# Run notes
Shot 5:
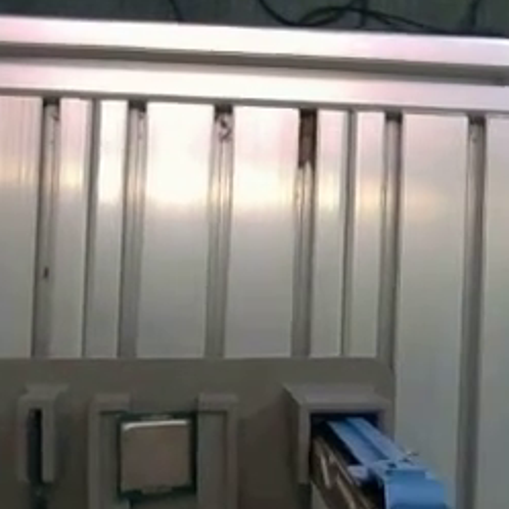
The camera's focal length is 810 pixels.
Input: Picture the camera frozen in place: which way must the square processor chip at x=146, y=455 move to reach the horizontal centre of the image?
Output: Right
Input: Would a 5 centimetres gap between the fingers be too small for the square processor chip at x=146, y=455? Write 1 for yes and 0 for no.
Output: 0
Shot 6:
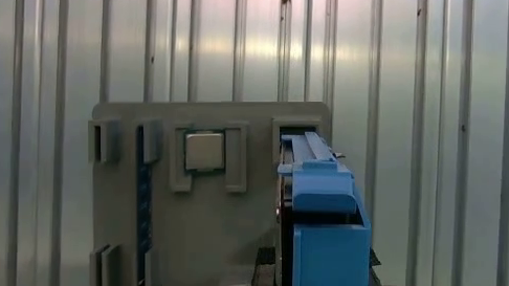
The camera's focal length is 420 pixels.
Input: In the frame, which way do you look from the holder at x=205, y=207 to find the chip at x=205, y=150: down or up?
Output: Up
